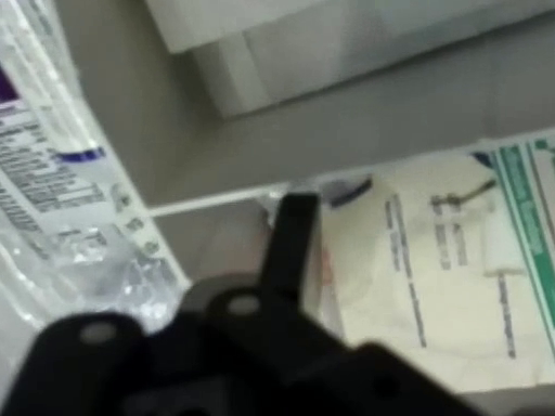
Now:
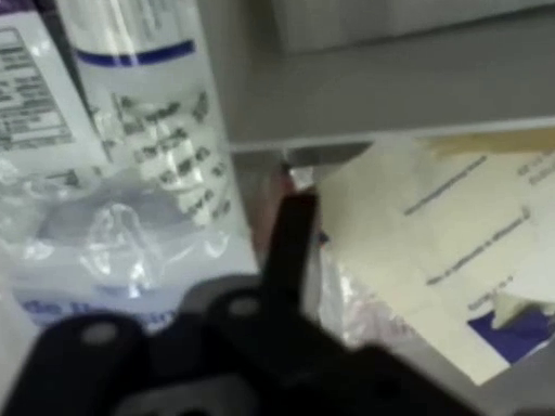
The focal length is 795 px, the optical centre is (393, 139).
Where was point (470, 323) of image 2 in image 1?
hidden
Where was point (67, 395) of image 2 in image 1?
on the gripper
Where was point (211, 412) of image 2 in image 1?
on the gripper
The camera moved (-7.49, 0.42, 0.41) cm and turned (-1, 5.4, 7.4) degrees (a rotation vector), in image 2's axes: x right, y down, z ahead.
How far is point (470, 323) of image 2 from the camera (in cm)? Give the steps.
In image 1: hidden, so can't triangulate
Depth by eye: about 18.4 cm
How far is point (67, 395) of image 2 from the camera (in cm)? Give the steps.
In image 1: it moves with the camera, so can't triangulate
Depth by eye: about 9.3 cm
